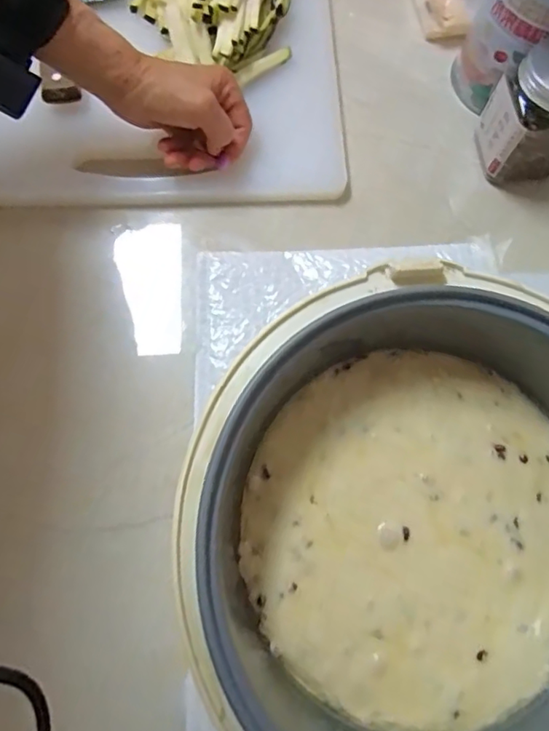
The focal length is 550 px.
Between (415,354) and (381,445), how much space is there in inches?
2.18

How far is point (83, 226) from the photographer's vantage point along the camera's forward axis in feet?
1.496

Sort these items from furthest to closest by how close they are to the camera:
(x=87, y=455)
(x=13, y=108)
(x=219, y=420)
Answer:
(x=87, y=455), (x=13, y=108), (x=219, y=420)

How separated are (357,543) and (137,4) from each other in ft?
1.672

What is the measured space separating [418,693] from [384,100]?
0.464 m

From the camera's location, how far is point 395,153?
1.587 ft

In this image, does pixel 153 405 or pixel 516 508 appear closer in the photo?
pixel 516 508

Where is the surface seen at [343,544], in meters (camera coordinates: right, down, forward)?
(0.037, 0.088, 0.298)

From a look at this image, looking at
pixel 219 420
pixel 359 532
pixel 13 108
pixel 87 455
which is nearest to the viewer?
pixel 219 420

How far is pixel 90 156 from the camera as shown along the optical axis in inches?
18.24

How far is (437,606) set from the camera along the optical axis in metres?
0.292

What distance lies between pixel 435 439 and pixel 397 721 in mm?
131

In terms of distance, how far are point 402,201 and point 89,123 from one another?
0.282m

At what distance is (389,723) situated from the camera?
285 millimetres

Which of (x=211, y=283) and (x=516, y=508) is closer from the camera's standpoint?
(x=516, y=508)

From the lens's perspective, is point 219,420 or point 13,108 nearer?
point 219,420

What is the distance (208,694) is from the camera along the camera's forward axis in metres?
0.229

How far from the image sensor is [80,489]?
1.395 feet

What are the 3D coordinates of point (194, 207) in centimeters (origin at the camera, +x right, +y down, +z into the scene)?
(-6.6, -13.8, 46.3)

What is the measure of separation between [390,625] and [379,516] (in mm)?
50

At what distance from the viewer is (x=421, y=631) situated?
0.953ft

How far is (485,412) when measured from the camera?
0.312 meters

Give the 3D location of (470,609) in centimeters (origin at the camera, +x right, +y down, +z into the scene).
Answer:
(10.0, 11.8, 29.2)
